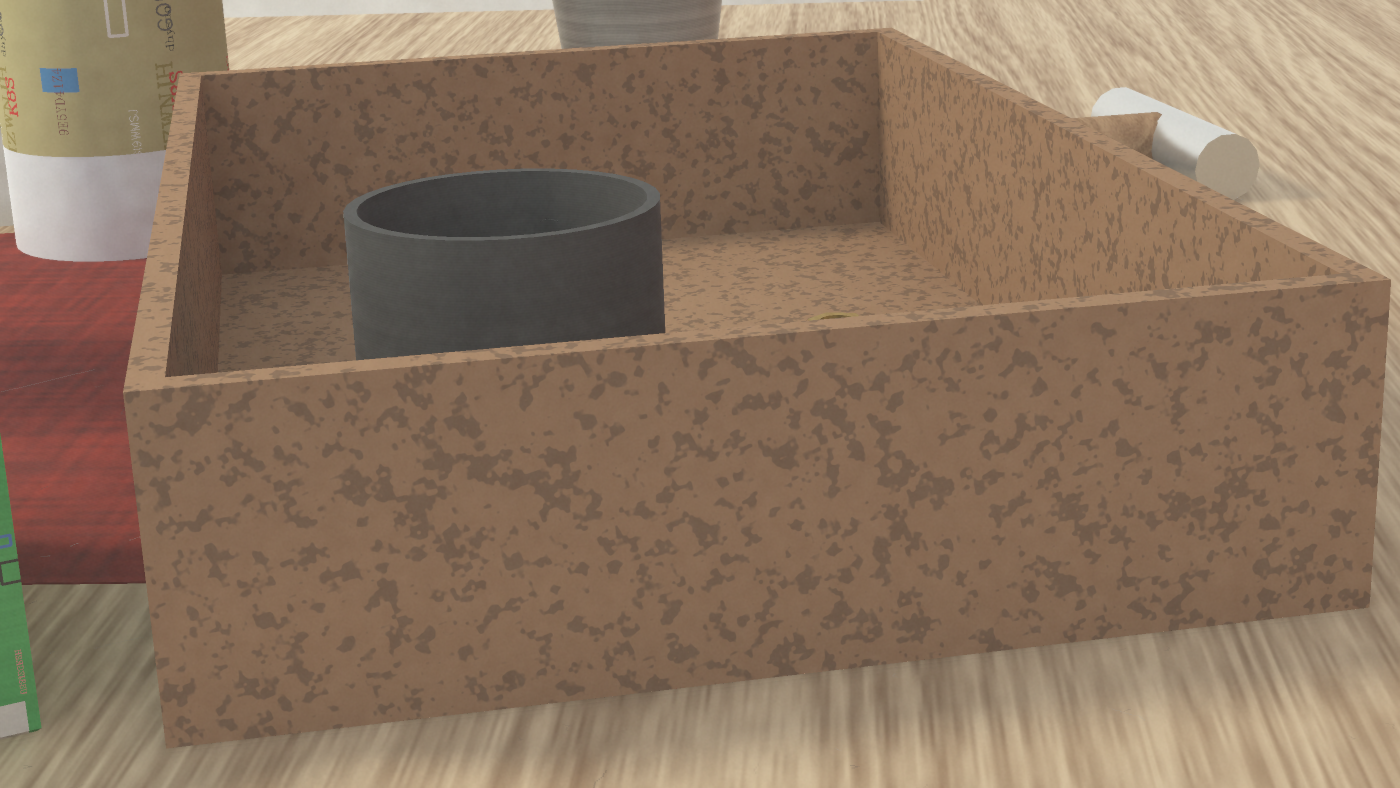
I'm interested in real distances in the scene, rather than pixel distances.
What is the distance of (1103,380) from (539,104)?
1.244 ft

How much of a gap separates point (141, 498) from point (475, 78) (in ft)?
1.268

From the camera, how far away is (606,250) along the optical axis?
48.1cm

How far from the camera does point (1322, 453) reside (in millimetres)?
469

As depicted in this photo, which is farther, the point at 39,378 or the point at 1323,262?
the point at 39,378

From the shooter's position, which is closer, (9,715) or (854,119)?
(9,715)

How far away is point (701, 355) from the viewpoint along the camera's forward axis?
434 mm

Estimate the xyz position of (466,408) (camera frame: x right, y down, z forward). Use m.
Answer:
(-0.046, 0.003, 0.428)

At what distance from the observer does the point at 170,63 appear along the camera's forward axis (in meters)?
0.812

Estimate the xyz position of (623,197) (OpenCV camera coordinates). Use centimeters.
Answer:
(-1.8, -4.7, 52.5)

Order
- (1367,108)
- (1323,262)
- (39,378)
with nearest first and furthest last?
1. (1323,262)
2. (39,378)
3. (1367,108)

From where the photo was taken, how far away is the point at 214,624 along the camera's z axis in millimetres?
431

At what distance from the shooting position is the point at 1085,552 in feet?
1.524

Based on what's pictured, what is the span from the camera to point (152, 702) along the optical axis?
45.9 cm

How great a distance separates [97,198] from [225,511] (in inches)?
16.68

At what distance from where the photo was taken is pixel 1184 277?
548 millimetres

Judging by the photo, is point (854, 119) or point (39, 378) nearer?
point (39, 378)

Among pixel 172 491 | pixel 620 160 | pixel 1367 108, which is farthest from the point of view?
pixel 1367 108

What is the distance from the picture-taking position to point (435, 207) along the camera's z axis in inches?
21.01

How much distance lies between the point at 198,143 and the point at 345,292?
0.090m

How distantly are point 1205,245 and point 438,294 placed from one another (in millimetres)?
190

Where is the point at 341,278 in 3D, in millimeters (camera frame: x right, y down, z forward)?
(-127, -41, 775)

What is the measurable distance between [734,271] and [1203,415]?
323mm
